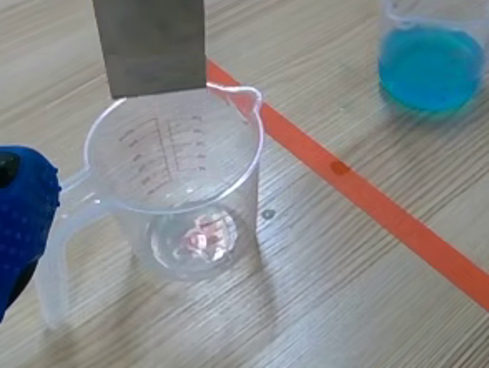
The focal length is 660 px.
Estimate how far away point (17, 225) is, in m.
0.099
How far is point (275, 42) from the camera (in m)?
0.533
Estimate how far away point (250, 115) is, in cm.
35.1
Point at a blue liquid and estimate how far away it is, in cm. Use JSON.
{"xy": [431, 67], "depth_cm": 44.3}
